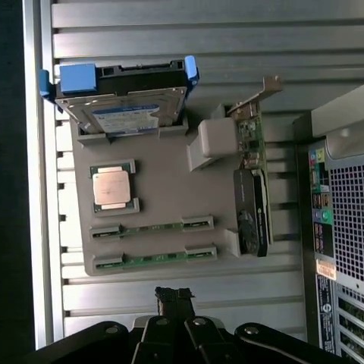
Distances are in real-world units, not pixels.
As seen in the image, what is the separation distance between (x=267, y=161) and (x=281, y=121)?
5.6 cm

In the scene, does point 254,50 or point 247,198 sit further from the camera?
point 254,50

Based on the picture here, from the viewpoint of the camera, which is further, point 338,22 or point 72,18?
point 338,22

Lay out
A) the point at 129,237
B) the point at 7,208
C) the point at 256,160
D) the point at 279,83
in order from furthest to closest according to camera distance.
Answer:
1. the point at 7,208
2. the point at 129,237
3. the point at 256,160
4. the point at 279,83

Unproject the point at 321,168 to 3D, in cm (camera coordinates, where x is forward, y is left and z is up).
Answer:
(35.4, -15.9, 1.6)

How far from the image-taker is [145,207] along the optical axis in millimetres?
365

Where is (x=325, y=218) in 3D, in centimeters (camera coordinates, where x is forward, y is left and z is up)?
(35.1, -16.3, -4.2)

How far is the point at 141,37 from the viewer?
0.386 metres

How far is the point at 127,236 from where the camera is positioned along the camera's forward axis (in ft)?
1.186

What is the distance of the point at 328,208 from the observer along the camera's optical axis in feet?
1.131

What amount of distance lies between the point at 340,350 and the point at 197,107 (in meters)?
0.339

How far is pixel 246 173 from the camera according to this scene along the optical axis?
1.041 ft

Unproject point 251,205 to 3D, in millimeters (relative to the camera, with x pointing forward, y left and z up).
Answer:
(314, -71, -25)

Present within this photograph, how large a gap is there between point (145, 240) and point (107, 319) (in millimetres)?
110

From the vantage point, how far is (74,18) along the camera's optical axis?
0.378m

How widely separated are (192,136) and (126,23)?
0.173 m

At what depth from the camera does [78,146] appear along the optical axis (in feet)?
1.191

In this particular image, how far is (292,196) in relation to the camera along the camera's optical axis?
393 mm

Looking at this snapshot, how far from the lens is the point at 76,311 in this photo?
1.186 feet

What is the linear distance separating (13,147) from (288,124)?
1149mm

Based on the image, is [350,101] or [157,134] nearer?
[350,101]

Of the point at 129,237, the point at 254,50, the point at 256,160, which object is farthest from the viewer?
the point at 254,50

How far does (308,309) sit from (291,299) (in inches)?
0.86
